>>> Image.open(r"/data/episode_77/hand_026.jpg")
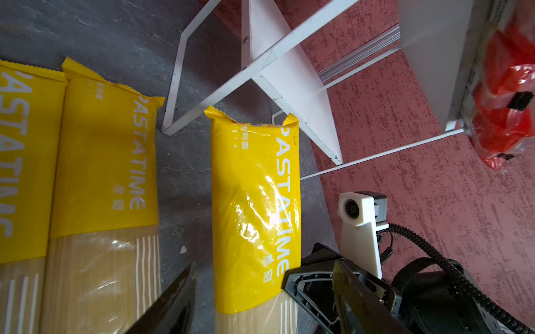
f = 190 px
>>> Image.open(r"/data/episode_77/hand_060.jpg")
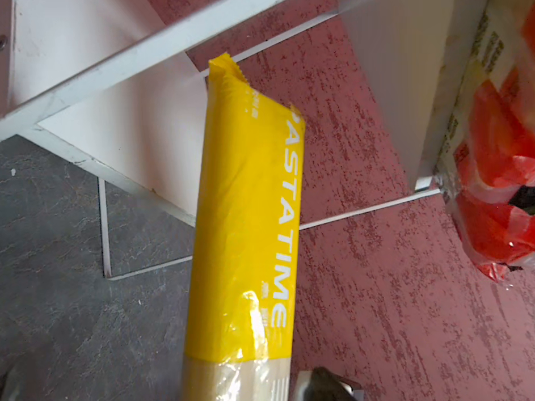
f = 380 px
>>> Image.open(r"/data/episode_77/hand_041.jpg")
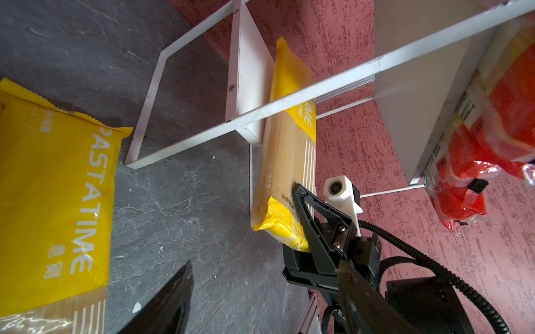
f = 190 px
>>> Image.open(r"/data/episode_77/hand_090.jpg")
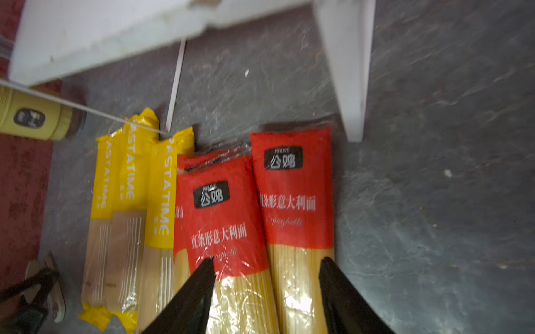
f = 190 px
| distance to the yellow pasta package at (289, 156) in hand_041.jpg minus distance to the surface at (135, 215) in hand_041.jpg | -1 in |
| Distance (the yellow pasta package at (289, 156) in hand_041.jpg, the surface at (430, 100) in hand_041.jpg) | 6 in |
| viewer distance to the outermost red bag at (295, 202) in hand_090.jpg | 7 in |
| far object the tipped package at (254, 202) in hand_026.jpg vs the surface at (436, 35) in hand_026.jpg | the surface at (436, 35) in hand_026.jpg |
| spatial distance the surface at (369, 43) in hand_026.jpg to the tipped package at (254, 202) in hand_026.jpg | 32 in |
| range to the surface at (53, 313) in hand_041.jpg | 5 in |
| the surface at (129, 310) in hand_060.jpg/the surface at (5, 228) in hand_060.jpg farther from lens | the surface at (129, 310) in hand_060.jpg |
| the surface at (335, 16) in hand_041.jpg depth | 19 in |
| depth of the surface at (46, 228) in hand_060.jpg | 13 in |
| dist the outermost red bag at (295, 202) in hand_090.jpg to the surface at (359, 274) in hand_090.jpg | 3 in |
